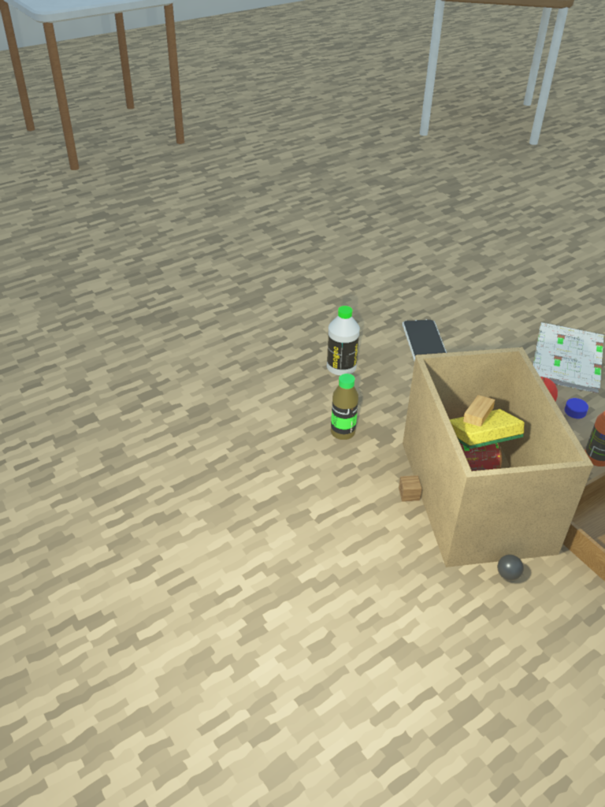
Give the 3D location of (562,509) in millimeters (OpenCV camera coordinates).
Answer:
(418, 170, 1222)

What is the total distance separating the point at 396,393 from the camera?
1618mm

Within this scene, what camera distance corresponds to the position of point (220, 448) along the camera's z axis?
1483 millimetres

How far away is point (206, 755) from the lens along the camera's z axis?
1037mm

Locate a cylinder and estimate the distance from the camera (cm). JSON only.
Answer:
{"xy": [576, 408], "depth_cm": 156.1}

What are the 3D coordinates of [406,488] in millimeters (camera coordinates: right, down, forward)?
(186, 152, 1369)

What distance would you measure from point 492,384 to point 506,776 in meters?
0.67

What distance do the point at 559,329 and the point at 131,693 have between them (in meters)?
1.24

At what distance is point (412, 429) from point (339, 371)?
29.1 cm

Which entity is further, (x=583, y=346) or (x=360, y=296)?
(x=360, y=296)

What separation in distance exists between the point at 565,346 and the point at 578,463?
641 mm

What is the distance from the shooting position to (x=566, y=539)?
1.31m

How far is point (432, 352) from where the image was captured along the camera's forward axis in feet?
5.63

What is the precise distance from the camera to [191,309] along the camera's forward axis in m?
1.84

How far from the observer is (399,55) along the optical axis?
334.9cm

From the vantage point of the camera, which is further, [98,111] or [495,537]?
[98,111]

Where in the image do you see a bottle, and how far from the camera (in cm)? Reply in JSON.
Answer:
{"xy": [343, 343], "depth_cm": 160.3}

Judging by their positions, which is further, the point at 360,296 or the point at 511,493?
the point at 360,296

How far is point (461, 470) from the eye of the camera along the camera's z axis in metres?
1.16
